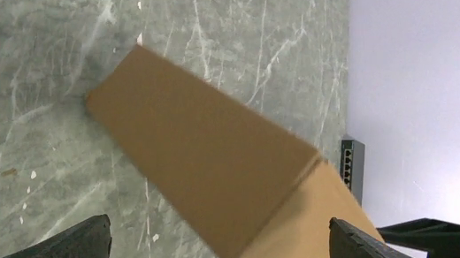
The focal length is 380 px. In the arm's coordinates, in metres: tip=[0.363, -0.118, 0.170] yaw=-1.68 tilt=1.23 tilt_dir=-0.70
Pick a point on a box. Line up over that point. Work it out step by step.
Box: at (249, 182)
Going straight down, the gripper lands at: (7, 207)
Gap right in the picture ≈ 0.021 m
Gap up in the picture ≈ 0.017 m
Picture right, in the arm's axes = (cos(yaw), sin(yaw)) = (cos(-1.68), sin(-1.68)) = (-0.109, -0.994)
Picture up, in the arm's axes = (-sin(yaw), cos(yaw)) = (0.994, -0.109)
Move = gap right × picture right + gap up × picture up = 0.021 × (-0.109, -0.994) + 0.017 × (0.994, -0.109) = (0.015, -0.023) m
Target = tip + move = (0.363, -0.118) + (0.015, -0.023) = (0.378, -0.141) m
Distance to move = √(0.015² + (-0.023)²) = 0.027 m
Lined up to begin with (within 0.02 m)? 0.027 ≥ 0.02, so no
